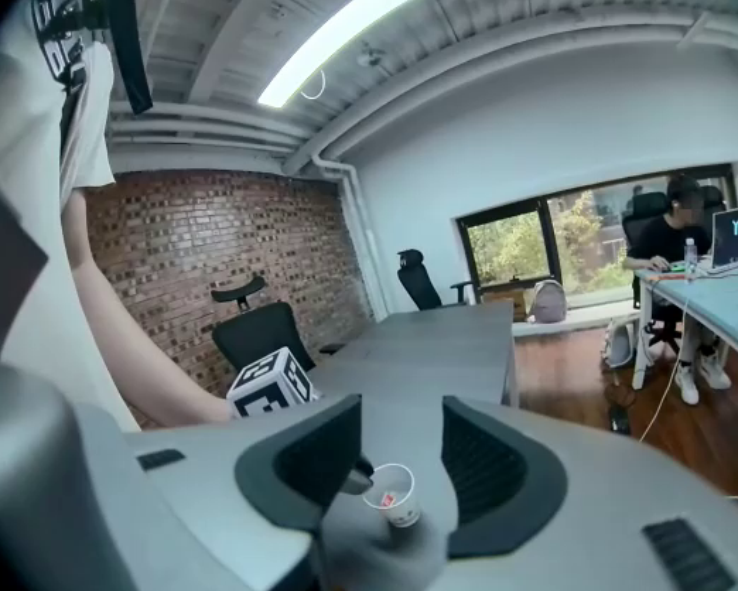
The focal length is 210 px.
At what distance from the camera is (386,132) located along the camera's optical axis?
206.4 cm

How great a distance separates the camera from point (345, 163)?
250.4 cm

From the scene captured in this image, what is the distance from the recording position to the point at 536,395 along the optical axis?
1.079 metres

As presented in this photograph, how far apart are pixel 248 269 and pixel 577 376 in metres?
2.696

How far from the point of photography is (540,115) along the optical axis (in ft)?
3.839

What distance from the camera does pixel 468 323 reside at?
88.7 cm

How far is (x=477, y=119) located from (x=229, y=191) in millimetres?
2385

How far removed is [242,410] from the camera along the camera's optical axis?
0.639 feet

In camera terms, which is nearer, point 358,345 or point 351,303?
point 358,345

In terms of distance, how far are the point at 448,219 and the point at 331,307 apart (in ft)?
5.212

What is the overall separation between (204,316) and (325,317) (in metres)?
1.188

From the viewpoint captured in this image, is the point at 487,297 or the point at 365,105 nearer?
the point at 365,105

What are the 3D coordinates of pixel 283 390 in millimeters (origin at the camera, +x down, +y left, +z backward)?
(94, 87, -201)

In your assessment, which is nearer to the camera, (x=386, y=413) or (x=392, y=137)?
(x=386, y=413)

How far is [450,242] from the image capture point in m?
2.076

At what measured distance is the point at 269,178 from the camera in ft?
6.520

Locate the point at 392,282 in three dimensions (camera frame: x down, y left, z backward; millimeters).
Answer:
(-164, -281, -2590)
